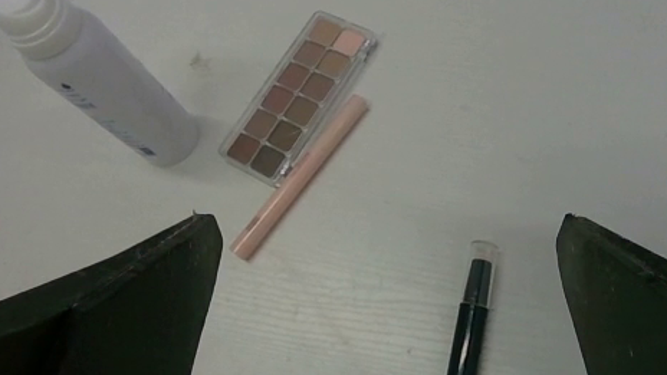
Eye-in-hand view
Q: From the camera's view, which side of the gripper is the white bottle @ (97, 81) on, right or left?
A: left
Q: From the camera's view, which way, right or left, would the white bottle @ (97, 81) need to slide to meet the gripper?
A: right
